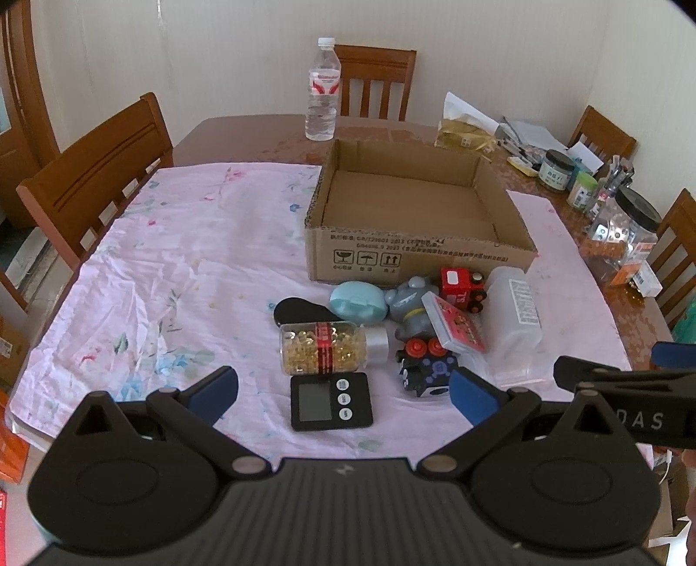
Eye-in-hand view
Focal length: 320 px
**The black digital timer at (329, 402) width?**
68 mm.

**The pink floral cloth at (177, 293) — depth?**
333 mm.

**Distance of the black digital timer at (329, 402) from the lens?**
266 mm.

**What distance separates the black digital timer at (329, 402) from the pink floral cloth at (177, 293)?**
210 mm.

